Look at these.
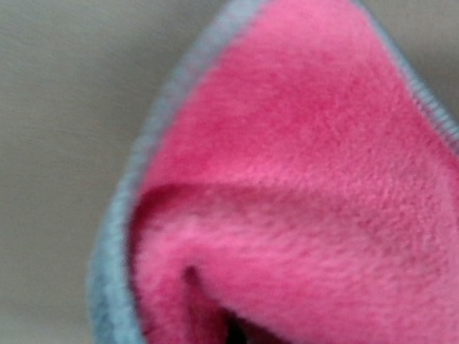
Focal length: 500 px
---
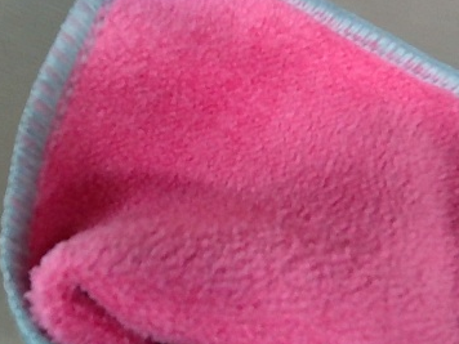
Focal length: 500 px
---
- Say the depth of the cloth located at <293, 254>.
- approx. 10.9 cm
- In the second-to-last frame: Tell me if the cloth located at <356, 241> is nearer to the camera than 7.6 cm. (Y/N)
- N
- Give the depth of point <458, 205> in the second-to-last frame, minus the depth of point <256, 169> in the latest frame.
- 2.1 cm
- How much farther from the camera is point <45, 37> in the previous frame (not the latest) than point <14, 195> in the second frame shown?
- 2.5 cm
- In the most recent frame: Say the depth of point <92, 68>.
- approx. 12.8 cm
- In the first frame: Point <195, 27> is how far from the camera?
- approx. 14.8 cm
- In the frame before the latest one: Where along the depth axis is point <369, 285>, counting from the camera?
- approx. 12.5 cm
